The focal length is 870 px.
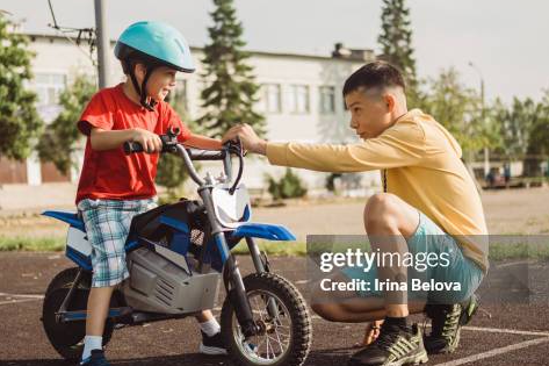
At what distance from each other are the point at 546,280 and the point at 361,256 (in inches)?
136

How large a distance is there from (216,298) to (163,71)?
1249 millimetres

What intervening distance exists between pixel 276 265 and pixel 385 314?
5380 mm

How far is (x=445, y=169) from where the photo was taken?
189 inches

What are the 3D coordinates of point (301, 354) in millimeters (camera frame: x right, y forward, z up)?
(130, 4247, -834)

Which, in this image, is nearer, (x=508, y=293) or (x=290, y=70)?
(x=508, y=293)

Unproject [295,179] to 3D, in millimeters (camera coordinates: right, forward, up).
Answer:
(976, 41003, 163)

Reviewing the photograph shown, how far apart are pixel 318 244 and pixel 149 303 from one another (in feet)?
25.6

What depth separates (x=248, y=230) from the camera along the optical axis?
14.6 ft

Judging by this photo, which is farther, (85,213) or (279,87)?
(279,87)

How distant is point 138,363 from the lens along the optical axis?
503cm

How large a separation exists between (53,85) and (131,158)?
45.3m

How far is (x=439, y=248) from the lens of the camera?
4.67m

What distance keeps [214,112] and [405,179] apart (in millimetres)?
50197

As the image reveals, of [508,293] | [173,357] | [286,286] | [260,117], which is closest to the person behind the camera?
[286,286]

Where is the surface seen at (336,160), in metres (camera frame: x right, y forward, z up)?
(0.32, 4.54, 0.11)

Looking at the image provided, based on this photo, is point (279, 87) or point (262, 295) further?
point (279, 87)

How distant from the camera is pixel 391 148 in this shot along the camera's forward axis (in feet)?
15.2

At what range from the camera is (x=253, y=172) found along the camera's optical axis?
5896 centimetres

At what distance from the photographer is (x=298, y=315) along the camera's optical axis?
13.8 ft

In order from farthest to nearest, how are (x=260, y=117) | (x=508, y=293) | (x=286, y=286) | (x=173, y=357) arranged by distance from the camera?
(x=260, y=117) → (x=508, y=293) → (x=173, y=357) → (x=286, y=286)

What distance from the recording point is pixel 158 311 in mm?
4592

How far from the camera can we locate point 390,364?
453cm
